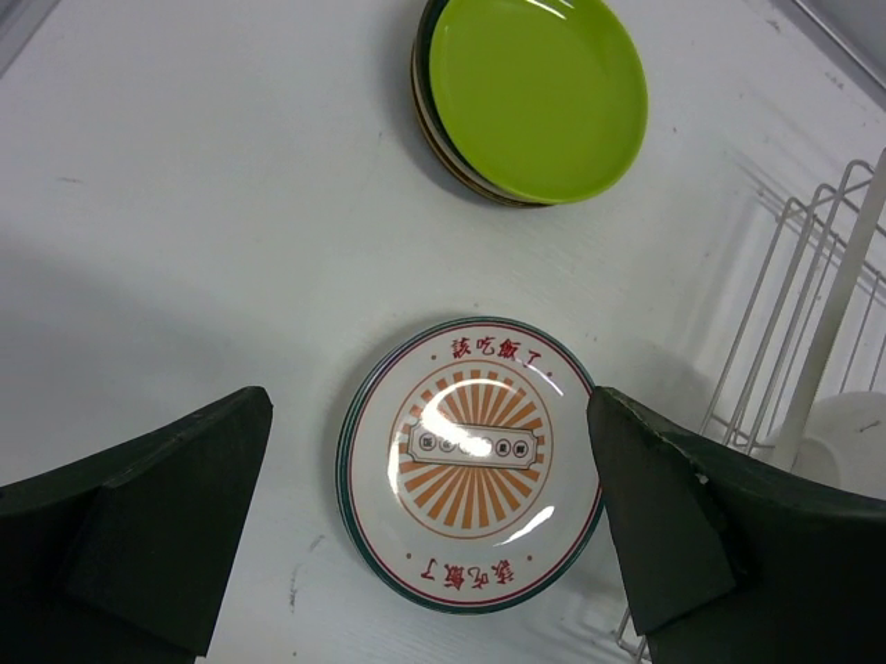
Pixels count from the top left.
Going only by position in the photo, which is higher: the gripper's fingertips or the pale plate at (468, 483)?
the gripper's fingertips
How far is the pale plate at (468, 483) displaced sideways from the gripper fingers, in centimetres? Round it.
2 centimetres to the right
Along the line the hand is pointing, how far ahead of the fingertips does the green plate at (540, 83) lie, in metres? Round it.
0.27 metres
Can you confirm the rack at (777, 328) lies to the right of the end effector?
yep
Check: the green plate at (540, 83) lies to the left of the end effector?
nope
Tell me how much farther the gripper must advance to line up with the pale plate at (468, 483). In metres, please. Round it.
0.06 metres
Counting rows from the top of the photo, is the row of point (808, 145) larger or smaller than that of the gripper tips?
smaller
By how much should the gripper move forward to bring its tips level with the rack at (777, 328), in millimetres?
197 millimetres
